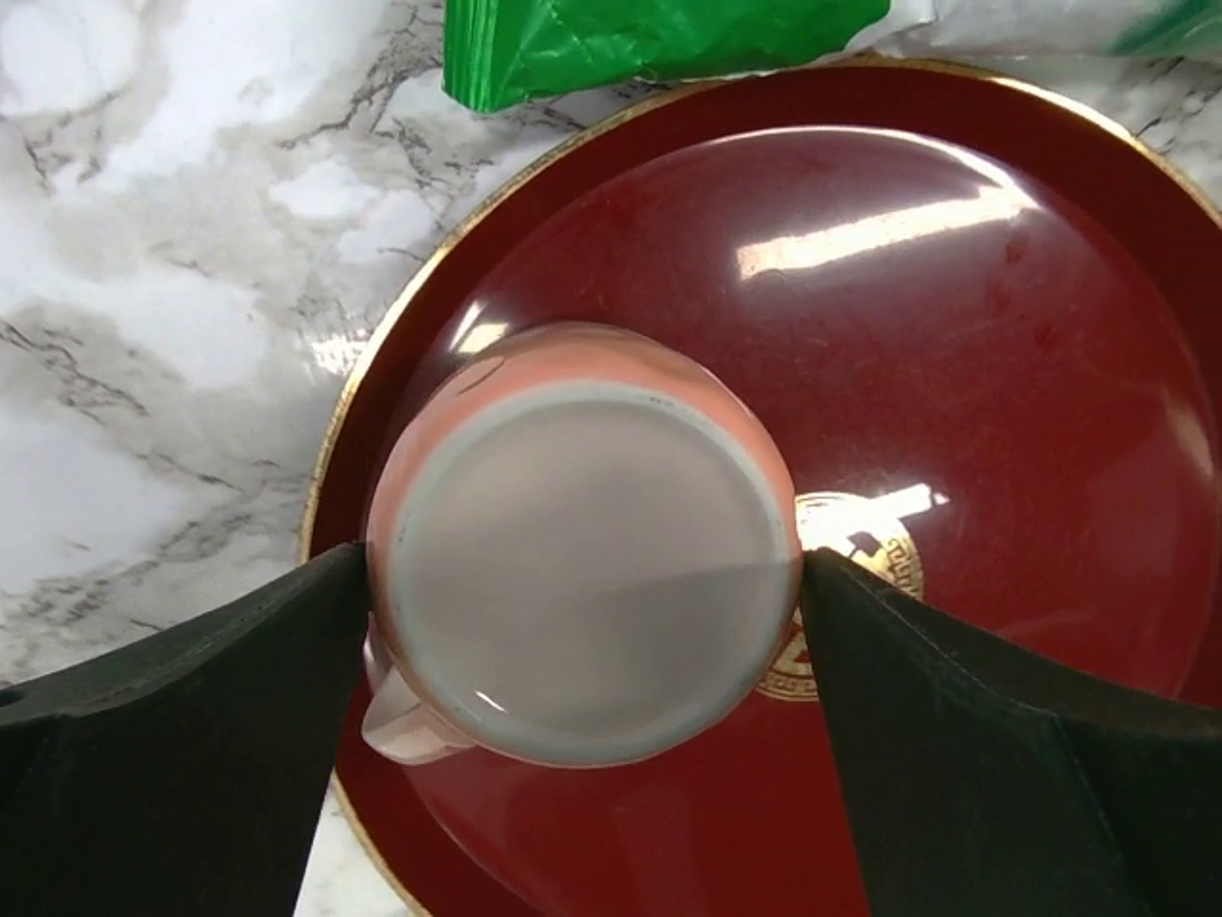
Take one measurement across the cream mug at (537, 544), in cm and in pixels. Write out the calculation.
Real span ≈ 7.7 cm
Opposite edges: (367, 541), (798, 549)
Apparent span = sqrt((798 - 367)^2 + (549 - 541)^2) = 431 px
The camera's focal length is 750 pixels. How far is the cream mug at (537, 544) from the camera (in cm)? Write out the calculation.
Distance from the camera = focal length * real span / apparent span = 750 * 7.7 / 431 = 13.4 cm
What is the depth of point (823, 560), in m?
0.134
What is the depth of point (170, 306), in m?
0.201
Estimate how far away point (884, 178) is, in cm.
21.0
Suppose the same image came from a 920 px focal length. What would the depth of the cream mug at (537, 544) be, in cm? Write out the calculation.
Distance from the camera = focal length * real span / apparent span = 920 * 7.7 / 431 = 16.4 cm
